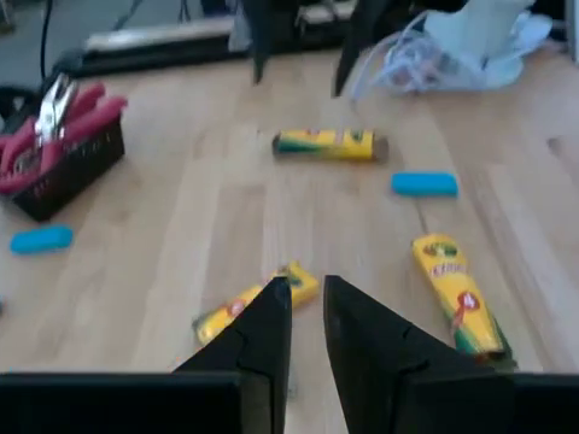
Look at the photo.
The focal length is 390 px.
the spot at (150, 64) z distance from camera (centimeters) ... 61.0
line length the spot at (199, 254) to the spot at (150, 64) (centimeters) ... 40.7
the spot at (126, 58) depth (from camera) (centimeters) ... 62.3
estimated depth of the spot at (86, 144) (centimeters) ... 40.4
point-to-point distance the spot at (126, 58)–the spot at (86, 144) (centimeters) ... 28.8
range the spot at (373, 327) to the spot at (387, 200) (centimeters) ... 30.7
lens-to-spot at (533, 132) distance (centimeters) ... 41.7
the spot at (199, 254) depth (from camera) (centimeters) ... 34.6
